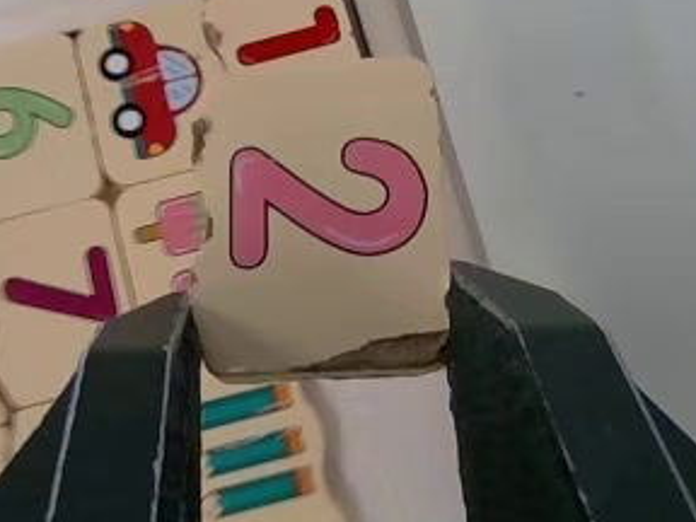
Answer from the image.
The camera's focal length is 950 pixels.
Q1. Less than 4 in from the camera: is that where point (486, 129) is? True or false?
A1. false

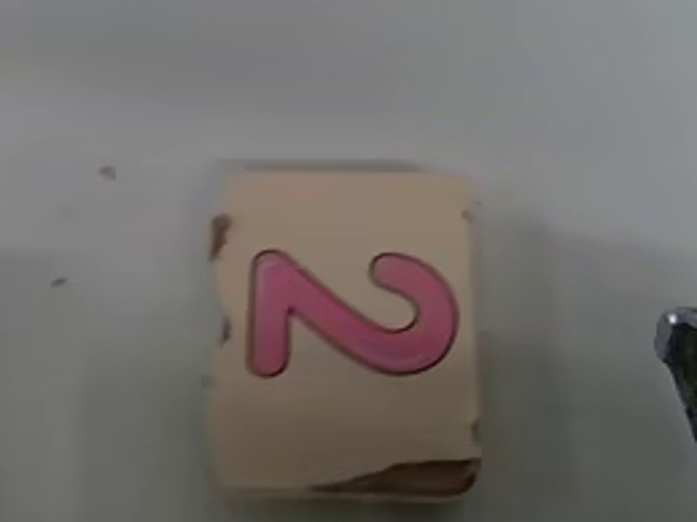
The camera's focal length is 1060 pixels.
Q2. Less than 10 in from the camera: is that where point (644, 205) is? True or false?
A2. true

